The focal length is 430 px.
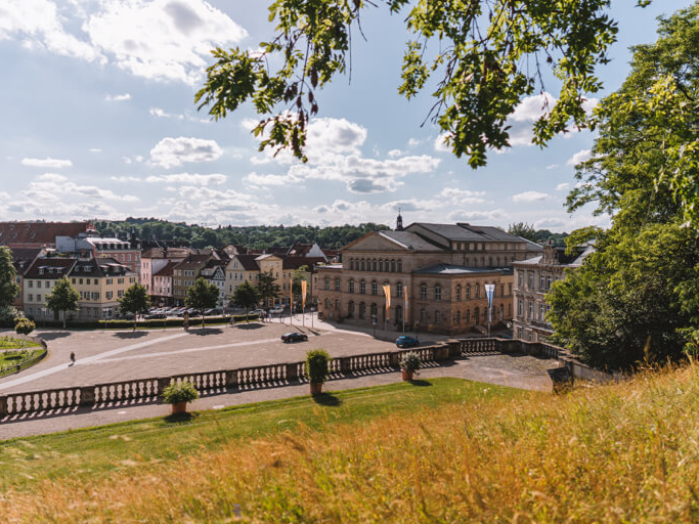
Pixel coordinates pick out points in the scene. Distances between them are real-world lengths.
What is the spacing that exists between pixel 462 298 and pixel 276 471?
5425 centimetres

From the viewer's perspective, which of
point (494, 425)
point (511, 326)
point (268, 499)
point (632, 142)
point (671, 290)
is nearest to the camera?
point (268, 499)

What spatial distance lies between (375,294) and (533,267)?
2362 cm

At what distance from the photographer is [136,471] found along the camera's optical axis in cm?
491

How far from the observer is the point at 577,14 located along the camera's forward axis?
21.8ft

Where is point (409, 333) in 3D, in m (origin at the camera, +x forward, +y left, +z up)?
(57.26, -7.99, -9.44)

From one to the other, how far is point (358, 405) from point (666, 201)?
50.4 ft

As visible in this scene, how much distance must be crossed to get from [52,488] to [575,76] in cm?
973

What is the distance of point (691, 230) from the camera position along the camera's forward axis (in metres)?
9.38

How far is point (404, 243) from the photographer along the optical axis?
60443 millimetres

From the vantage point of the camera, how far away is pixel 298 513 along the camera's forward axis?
12.4ft

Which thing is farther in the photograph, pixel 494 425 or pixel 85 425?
pixel 85 425

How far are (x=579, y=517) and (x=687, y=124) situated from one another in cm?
933

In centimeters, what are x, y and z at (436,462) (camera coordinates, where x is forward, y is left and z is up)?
(427, -86, -198)

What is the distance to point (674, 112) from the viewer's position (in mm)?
8268

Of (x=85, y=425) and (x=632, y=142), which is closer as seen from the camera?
(x=85, y=425)

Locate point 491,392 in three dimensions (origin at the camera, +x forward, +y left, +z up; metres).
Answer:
(14.46, -4.74, -4.35)

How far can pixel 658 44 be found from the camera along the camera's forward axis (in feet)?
69.5

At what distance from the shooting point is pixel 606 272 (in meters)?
22.2

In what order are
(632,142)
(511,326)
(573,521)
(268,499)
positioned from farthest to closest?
(511,326)
(632,142)
(268,499)
(573,521)

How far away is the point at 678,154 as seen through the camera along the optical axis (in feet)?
23.5

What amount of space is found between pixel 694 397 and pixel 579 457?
9.62 ft
